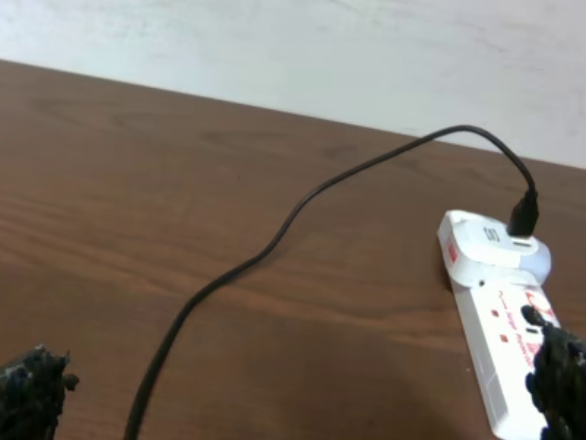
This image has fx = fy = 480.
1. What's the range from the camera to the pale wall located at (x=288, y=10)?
54.4cm
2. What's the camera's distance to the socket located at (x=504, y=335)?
30.7cm
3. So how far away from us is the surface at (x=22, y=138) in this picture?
46.7cm
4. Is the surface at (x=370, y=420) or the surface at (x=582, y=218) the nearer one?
the surface at (x=370, y=420)
